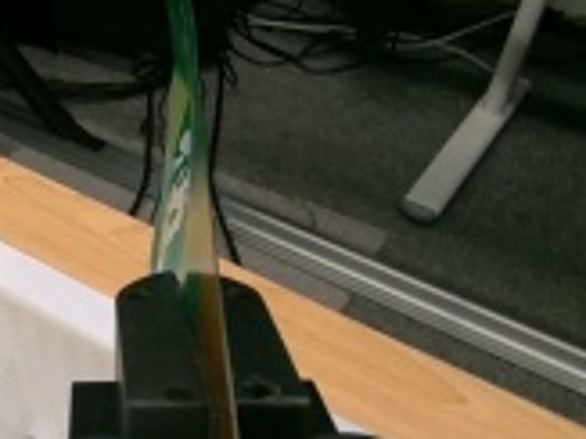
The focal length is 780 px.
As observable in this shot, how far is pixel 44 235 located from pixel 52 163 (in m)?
1.123

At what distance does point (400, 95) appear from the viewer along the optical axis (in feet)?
5.857

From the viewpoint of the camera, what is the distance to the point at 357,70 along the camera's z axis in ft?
6.038

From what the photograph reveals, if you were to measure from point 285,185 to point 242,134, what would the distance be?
174mm

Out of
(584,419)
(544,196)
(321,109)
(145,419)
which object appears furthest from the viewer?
(321,109)

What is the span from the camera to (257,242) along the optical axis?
4.547 ft

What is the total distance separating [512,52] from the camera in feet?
5.359

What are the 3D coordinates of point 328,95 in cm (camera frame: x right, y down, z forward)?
(6.7, -26.4, 176.1)

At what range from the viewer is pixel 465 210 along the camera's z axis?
1.530m

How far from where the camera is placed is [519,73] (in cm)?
182.0

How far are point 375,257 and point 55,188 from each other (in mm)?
953

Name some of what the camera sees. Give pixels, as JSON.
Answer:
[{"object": "thin packet", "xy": [185, 210]}]

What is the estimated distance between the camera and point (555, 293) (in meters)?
1.408

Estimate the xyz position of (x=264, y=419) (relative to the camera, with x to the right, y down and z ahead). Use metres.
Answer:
(-0.003, 0.020, 0.078)

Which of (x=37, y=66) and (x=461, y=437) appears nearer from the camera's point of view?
(x=461, y=437)

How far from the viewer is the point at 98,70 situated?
5.847 ft

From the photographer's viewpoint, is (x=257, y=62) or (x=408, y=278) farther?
(x=257, y=62)

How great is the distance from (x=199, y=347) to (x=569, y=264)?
4.758ft
